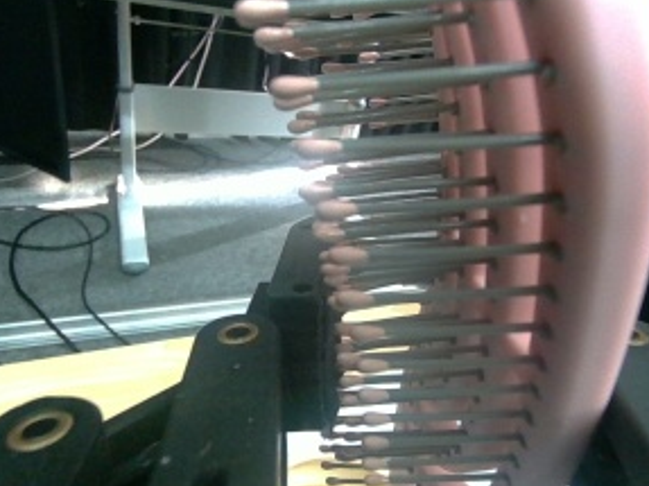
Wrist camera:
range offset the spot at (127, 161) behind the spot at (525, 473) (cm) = 148.3
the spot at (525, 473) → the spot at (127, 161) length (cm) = 163.7
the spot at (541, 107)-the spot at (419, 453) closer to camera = spot at (541, 107)
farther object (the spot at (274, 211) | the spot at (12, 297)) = spot at (274, 211)
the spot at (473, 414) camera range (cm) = 6.8
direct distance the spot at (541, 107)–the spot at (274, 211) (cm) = 171.5
